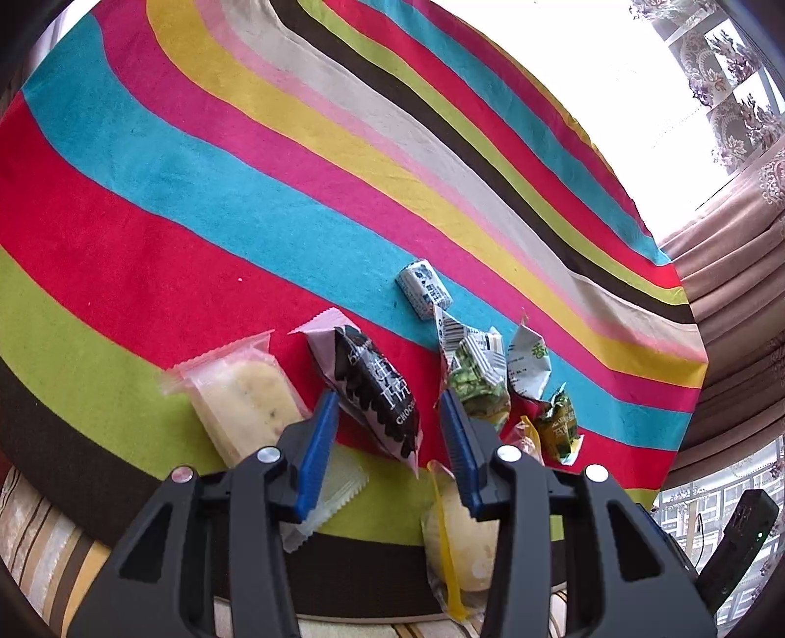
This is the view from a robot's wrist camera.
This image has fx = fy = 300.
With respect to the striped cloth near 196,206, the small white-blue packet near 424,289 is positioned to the right in the frame.
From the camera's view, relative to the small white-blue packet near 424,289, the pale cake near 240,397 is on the left.
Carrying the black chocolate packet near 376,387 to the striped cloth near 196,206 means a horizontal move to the left in the frame.
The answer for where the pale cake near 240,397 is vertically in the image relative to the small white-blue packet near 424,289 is down.
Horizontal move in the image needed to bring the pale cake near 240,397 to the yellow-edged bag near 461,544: right.
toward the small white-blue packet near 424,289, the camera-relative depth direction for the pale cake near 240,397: farther
